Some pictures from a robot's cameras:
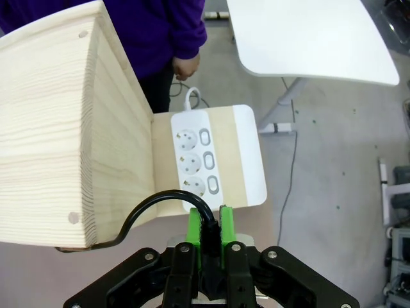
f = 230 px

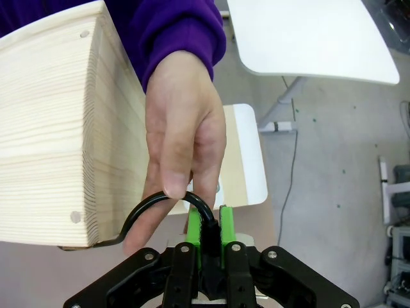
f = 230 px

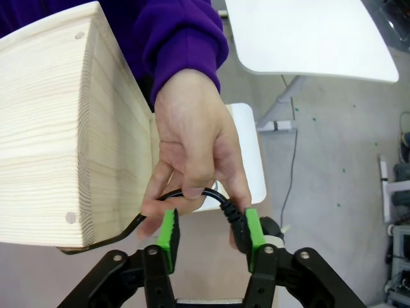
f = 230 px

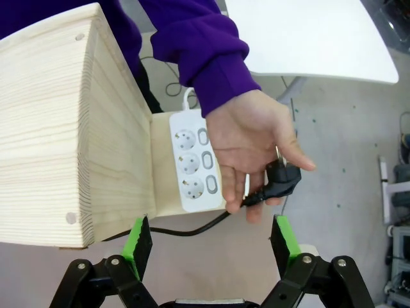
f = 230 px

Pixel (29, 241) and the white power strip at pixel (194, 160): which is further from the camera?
The white power strip at pixel (194, 160).
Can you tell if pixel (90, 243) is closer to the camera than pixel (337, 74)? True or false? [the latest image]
True.
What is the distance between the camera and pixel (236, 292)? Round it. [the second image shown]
8 cm.
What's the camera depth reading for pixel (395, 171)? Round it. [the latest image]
143 cm.
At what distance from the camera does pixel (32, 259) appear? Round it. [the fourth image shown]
42 cm.
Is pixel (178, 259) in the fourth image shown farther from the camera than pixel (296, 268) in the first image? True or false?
True.
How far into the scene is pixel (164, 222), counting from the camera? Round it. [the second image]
46 cm.
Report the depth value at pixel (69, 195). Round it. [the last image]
13 cm.
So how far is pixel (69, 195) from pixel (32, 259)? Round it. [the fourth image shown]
50 cm.
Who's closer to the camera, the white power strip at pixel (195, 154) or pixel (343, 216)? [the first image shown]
The white power strip at pixel (195, 154).
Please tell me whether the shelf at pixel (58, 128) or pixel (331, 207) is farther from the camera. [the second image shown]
Pixel (331, 207).
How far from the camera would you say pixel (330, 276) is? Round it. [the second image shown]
129 cm.
